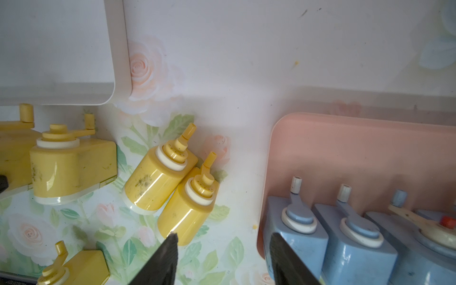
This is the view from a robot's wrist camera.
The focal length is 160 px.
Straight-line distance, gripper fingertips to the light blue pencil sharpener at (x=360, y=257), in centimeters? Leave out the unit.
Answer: 15.3
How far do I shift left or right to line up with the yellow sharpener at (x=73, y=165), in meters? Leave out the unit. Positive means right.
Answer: -0.179
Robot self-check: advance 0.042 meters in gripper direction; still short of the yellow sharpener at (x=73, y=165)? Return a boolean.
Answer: True
